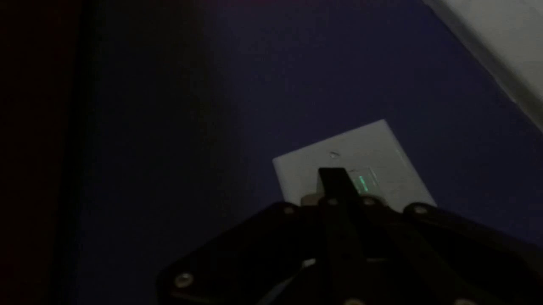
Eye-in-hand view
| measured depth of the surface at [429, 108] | 21cm |
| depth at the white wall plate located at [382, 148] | 20cm |
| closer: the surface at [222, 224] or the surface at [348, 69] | The surface at [222, 224] |
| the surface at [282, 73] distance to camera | 25cm |
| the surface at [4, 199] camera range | 18cm |
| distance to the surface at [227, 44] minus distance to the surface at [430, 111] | 7cm |
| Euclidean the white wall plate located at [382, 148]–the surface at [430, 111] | 4cm |
